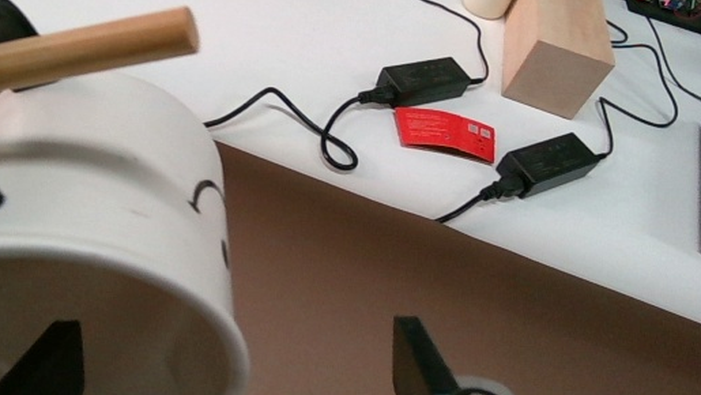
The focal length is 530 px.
Could you tell me the side and height adjustment to line the gripper up with the cup at pixel column 104, row 237? Use a full sentence.
The alignment correction needed for the cup at pixel column 104, row 237 in the end effector's frame is 24 millimeters left and 45 millimeters up.

Compute the depth of the cup at pixel column 104, row 237 in camera coordinates. Use a full sentence.
The cup at pixel column 104, row 237 appears at a camera distance of 108 millimeters.

